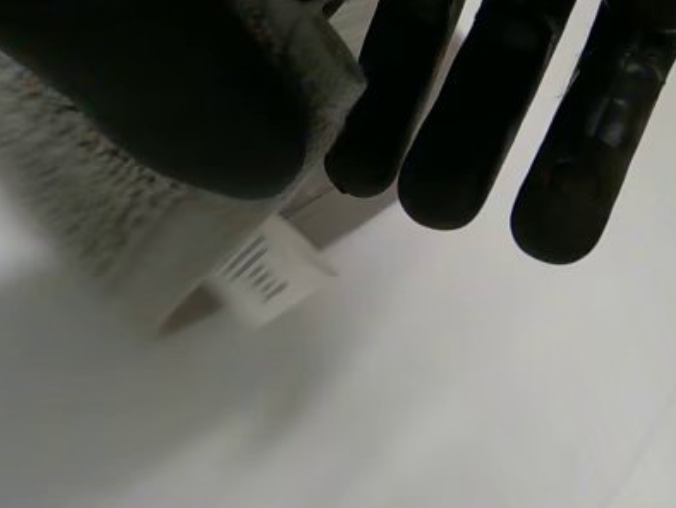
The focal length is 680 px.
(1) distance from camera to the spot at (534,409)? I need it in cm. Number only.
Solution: 32.2
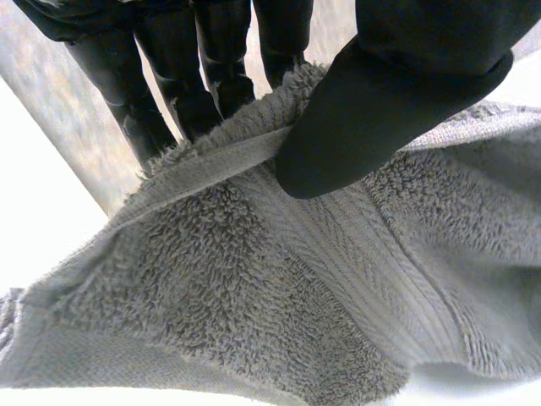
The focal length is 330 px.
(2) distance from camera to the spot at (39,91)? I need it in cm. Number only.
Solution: 61.4
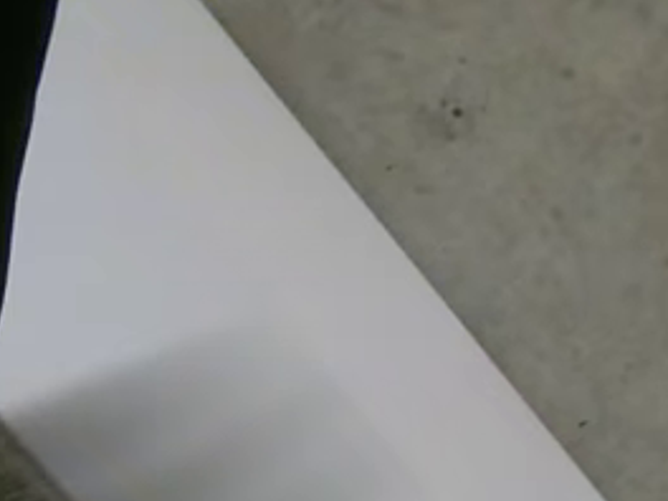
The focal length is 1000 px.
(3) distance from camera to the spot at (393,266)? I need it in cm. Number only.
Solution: 57.5
